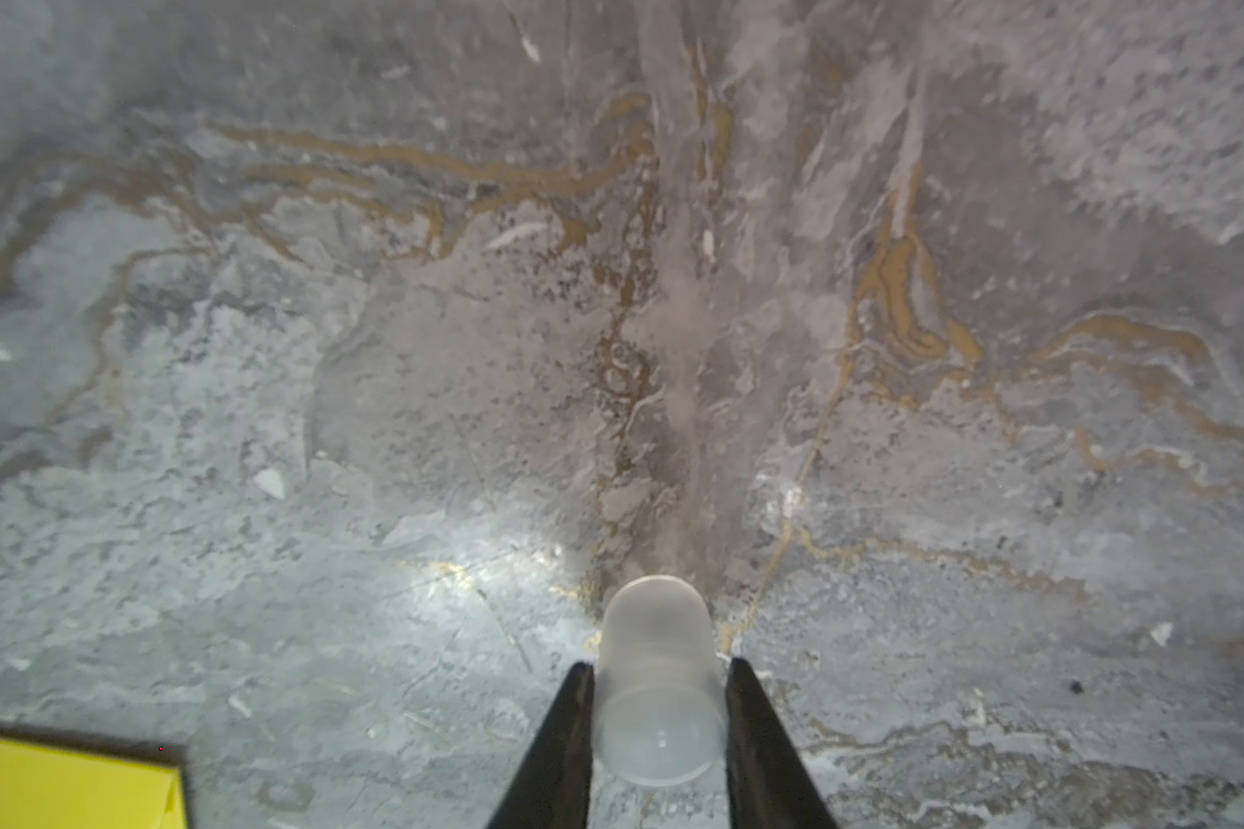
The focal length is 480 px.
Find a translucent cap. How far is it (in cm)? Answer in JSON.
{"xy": [656, 660], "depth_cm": 8.4}
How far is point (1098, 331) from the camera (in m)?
0.088
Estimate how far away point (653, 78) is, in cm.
7.3
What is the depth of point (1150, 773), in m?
0.131
